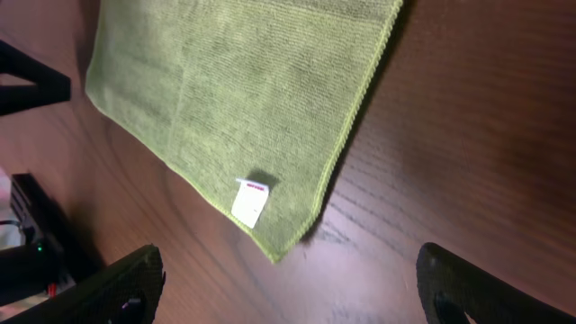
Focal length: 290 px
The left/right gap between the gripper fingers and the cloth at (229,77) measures 41mm to the left.
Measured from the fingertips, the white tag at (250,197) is 105mm away.
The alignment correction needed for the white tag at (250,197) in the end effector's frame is 24mm to the left and 33mm down.
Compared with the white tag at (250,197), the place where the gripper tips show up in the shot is lower.
